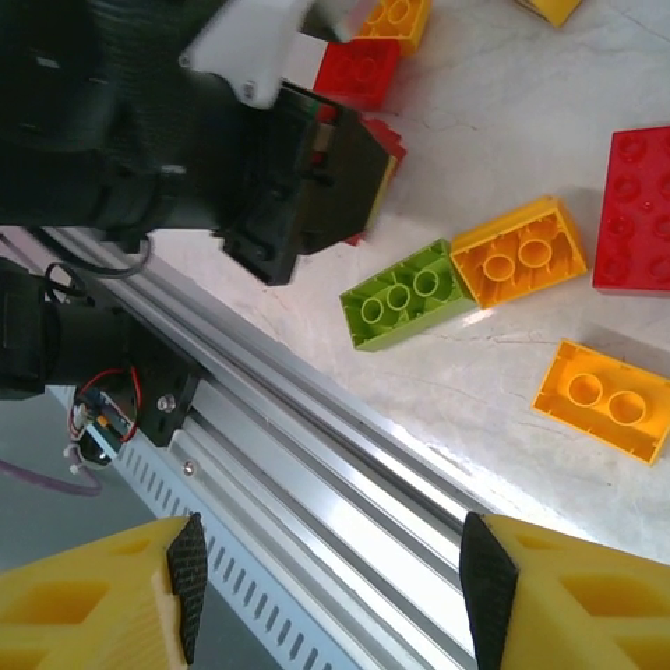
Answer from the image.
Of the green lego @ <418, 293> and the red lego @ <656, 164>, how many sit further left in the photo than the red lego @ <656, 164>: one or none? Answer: one
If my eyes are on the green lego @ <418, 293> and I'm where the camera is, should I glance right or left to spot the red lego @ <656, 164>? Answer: right
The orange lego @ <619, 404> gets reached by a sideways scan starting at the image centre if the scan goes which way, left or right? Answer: right
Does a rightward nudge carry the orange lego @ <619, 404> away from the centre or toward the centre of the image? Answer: away from the centre
